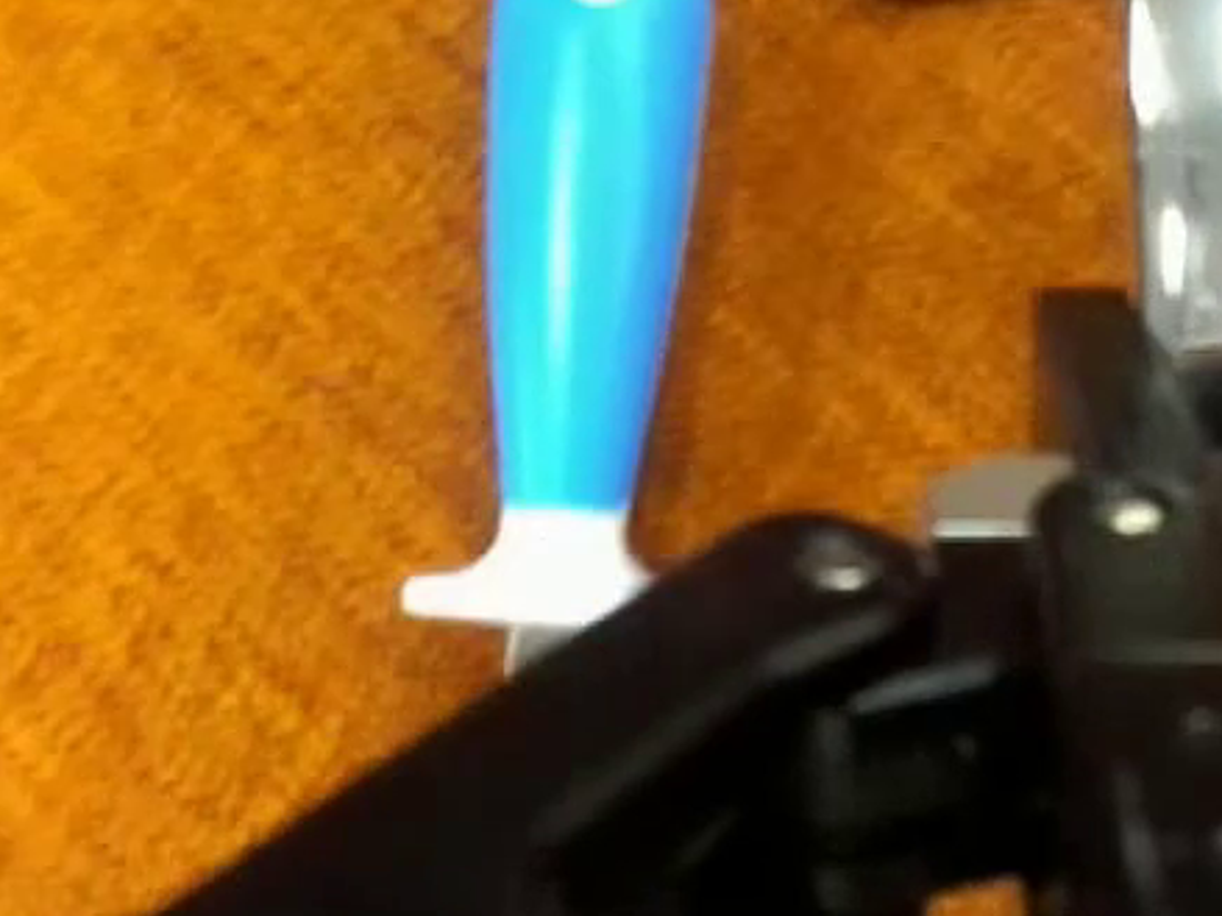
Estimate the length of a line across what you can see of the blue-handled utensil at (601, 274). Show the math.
Real span ≈ 2.1 cm
Endpoints: (483, 257), (681, 286)
Span in the image = √((681 - 483)² + (286 - 257)²) = 200 px
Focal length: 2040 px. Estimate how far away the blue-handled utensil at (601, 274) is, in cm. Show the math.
Distance from the camera = focal length × real span / span in the image = 2040 × 2.1 / 200 = 21.4 cm
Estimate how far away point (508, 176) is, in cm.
21.5
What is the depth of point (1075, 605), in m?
0.117
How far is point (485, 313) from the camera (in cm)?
22.9
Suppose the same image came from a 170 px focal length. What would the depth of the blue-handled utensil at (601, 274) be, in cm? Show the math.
Distance from the camera = focal length × real span / span in the image = 170 × 2.1 / 200 = 1.8 cm
